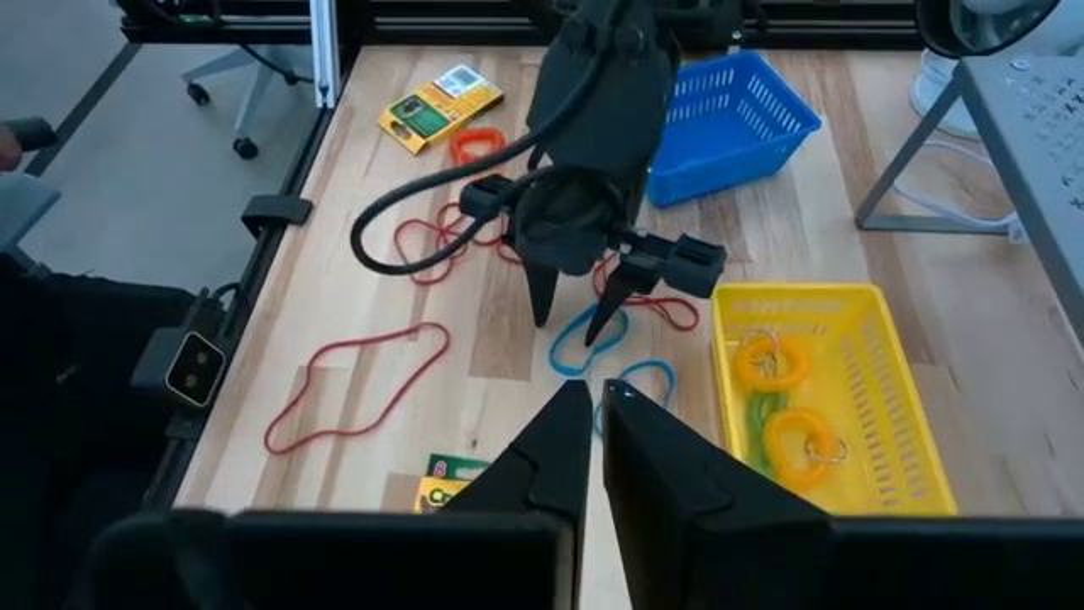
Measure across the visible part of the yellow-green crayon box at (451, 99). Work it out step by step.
Real size ≈ 11.6 cm
Endpoints: (392, 136), (484, 79)
Size in pixels = sqrt((484 - 392)^2 + (136 - 79)^2) = 108 px
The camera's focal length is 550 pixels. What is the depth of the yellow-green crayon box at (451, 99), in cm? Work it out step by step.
Distance = focal length * real size / size in pixels = 550 * 11.6 / 108 = 59.1 cm
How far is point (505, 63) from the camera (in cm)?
60.3
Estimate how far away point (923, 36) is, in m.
0.46
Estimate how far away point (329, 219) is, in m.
0.49
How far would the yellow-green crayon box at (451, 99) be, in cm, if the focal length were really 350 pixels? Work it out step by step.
Distance = focal length * real size / size in pixels = 350 * 11.6 / 108 = 37.6 cm
